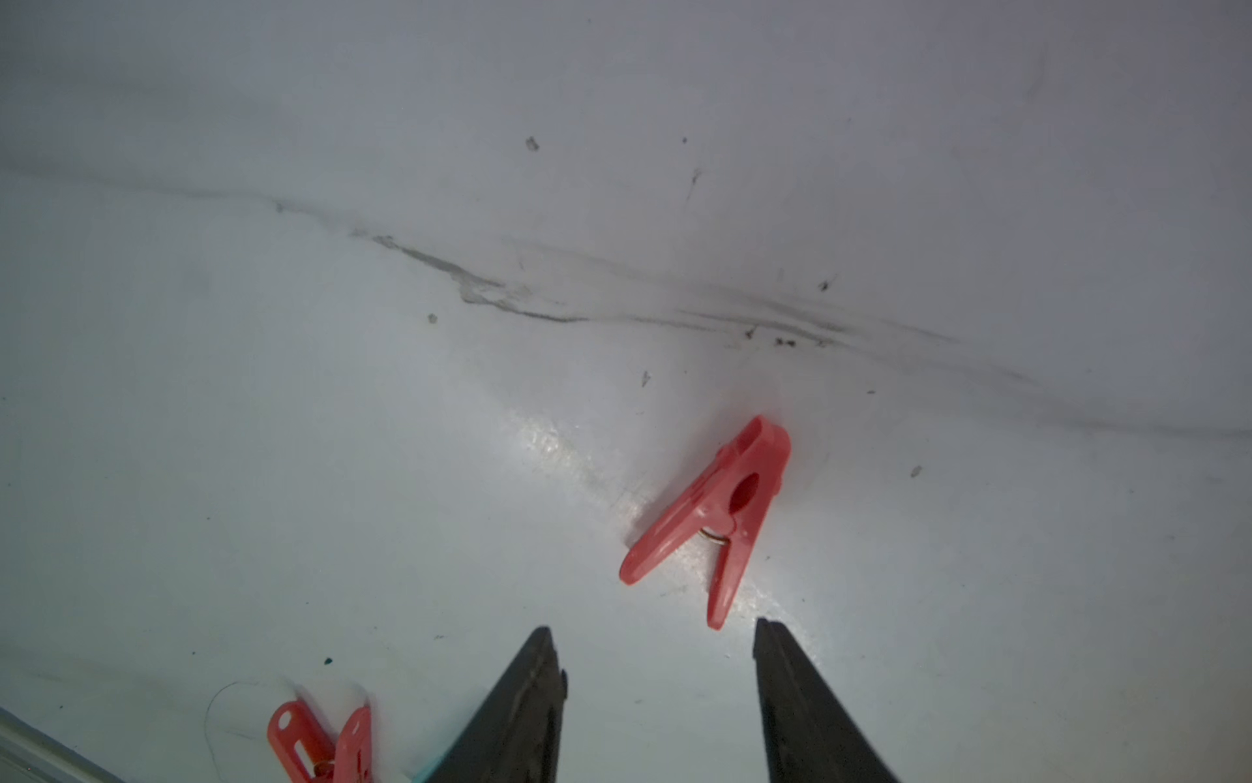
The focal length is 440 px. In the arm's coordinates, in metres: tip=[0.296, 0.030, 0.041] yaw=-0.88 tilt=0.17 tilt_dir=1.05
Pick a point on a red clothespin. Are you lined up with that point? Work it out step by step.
Red clothespin: at (289, 743)
Spot straight below the gripper: (646, 561)
Offset right in the picture: about -0.125 m
Offset up in the picture: about -0.079 m
Picture right, in the arm's axes = (cos(yaw), sin(yaw)) = (cos(-0.88), sin(-0.88)) = (0.637, -0.771)
Picture up, in the arm's axes = (-sin(yaw), cos(yaw)) = (0.771, 0.637)
Move = offset right * picture right + offset up * picture up = -0.125 * (0.637, -0.771) + (-0.079) * (0.771, 0.637) = (-0.141, 0.046) m
New position = tip + move = (0.296, 0.030) + (-0.141, 0.046) = (0.155, 0.076) m
Distance to move = sqrt((-0.141)^2 + 0.046^2) = 0.148 m
Lined up (within 0.02 m)? 0.148 >= 0.02, so no
